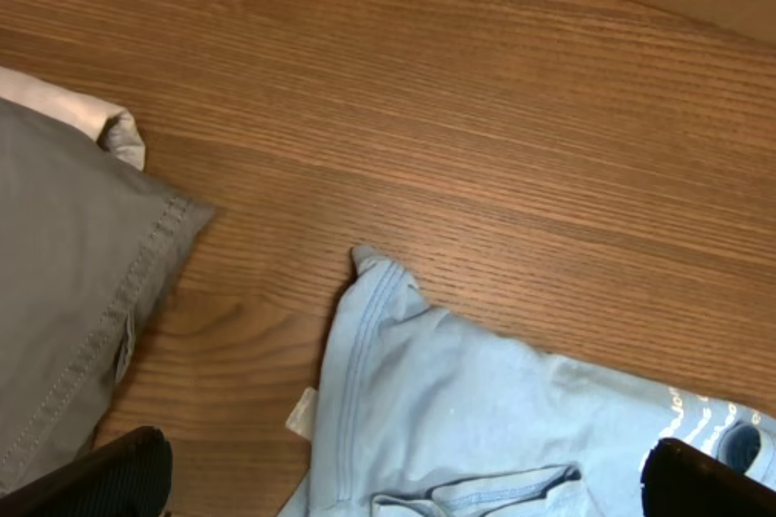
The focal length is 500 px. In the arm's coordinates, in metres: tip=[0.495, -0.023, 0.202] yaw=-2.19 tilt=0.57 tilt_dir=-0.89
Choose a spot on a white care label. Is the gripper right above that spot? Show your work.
White care label: pixel (301, 422)
Where the gripper would land: (350, 369)
Offset right in the image ~ -0.026 m
Offset up in the image ~ -0.032 m
Image right, in the arm's axes = (cos(yaw), sin(yaw)) = (cos(-2.19), sin(-2.19)) = (-0.580, -0.814)
Image up, in the arm's axes = (-sin(yaw), cos(yaw)) = (0.814, -0.580)
Move = offset right * image right + offset up * image up = -0.026 * (-0.580, -0.814) + (-0.032) * (0.814, -0.580) = (-0.011, 0.040) m
Target = tip + move = (0.495, -0.023) + (-0.011, 0.040) = (0.484, 0.017) m
Length of the move = sqrt((-0.011)**2 + 0.040**2) = 0.041 m
Lined up (within 0.02 m)? 0.041 >= 0.02, so no
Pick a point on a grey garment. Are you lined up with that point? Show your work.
Grey garment: pixel (54, 232)
Where the gripper would land: (350, 369)
Offset right in the image ~ -0.133 m
Offset up in the image ~ 0.062 m
Image right, in the arm's axes = (cos(yaw), sin(yaw)) = (cos(-2.19), sin(-2.19)) = (-0.580, -0.814)
Image up, in the arm's axes = (-sin(yaw), cos(yaw)) = (0.814, -0.580)
Move = offset right * image right + offset up * image up = -0.133 * (-0.580, -0.814) + 0.062 * (0.814, -0.580) = (0.128, 0.072) m
Target = tip + move = (0.495, -0.023) + (0.128, 0.072) = (0.623, 0.049) m
Length of the move = sqrt(0.128**2 + 0.072**2) = 0.147 m
Lined up (within 0.02 m)? 0.147 >= 0.02, so no
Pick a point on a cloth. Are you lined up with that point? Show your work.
Cloth: pixel (486, 439)
Where the gripper would land: (350, 369)
Offset right in the image ~ 0.081 m
Offset up in the image ~ -0.041 m
Image right, in the arm's axes = (cos(yaw), sin(yaw)) = (cos(-2.19), sin(-2.19)) = (-0.580, -0.814)
Image up, in the arm's axes = (-sin(yaw), cos(yaw)) = (0.814, -0.580)
Move = offset right * image right + offset up * image up = 0.081 * (-0.580, -0.814) + (-0.041) * (0.814, -0.580) = (-0.080, -0.042) m
Target = tip + move = (0.495, -0.023) + (-0.080, -0.042) = (0.415, -0.065) m
Length of the move = sqrt((-0.080)**2 + (-0.042)**2) = 0.090 m
Lined up (within 0.02 m)? 0.090 >= 0.02, so no
